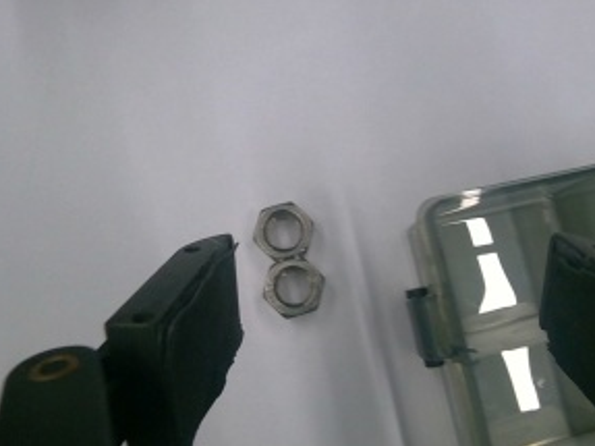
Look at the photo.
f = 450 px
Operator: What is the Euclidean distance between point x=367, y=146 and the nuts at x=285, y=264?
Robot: 0.059m.
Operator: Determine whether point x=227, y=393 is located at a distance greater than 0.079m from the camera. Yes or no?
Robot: Yes.
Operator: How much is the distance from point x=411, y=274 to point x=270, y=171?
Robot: 0.069m.
